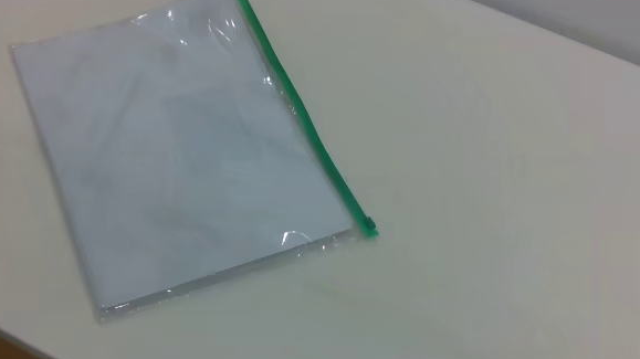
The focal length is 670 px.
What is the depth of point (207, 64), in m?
0.644
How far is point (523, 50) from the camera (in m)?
0.692
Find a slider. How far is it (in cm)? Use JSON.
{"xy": [368, 226], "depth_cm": 56.3}
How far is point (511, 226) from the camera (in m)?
0.575
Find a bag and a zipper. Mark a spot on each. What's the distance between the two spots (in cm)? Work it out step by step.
Bag: at (176, 147), depth ~ 59.0 cm
Zipper: at (306, 124), depth ~ 61.3 cm
Offset across the image ~ 11.8 cm
Depth offset = 61.3 - 59.0 = 2.3 cm
Total distance = sqrt(offset across the image**2 + depth offset**2) = sqrt(11.8**2 + 2.3**2) = 12.0 cm
